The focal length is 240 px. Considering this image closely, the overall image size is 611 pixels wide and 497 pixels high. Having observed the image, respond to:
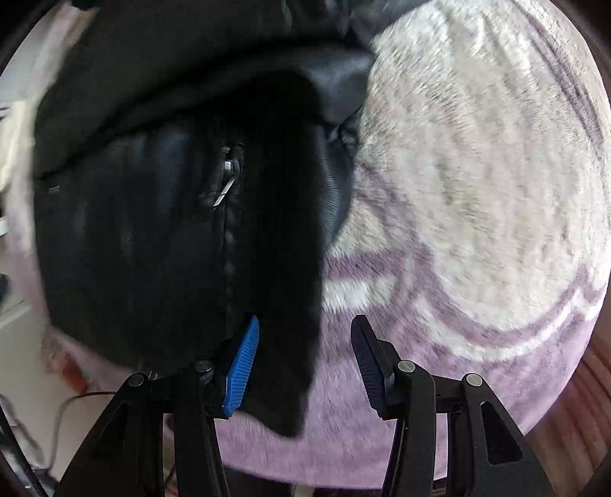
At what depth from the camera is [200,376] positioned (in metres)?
0.07

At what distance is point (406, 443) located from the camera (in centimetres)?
4.1

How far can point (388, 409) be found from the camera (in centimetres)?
6.3

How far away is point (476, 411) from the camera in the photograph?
0.05 metres

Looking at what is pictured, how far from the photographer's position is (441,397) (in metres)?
0.06

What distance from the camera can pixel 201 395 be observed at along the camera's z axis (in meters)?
0.06

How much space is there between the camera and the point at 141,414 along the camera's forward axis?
0.05m

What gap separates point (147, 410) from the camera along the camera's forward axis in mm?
52
